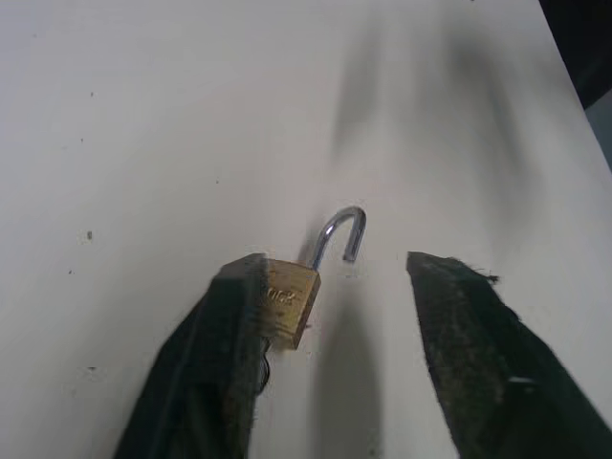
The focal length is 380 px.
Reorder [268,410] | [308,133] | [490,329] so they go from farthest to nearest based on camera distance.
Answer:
[308,133]
[268,410]
[490,329]

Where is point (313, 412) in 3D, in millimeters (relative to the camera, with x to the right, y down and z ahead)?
(2, 51, 106)

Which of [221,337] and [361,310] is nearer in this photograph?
[221,337]

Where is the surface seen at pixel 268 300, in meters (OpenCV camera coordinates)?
(-0.011, 0.020, 0.107)

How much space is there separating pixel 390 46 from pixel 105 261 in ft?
0.708

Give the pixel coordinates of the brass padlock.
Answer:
[289, 300]

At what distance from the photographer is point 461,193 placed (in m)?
0.177

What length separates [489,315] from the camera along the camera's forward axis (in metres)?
0.069

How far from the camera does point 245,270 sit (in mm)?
91

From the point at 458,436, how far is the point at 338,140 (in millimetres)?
134

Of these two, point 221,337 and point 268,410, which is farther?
point 268,410

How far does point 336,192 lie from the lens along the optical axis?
0.512ft

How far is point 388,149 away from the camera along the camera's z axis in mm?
182

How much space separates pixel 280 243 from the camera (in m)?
0.135

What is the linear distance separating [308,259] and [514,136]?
0.162 m

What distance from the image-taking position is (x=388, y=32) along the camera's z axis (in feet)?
0.831

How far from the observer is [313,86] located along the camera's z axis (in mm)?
198

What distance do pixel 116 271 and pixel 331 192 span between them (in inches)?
3.31
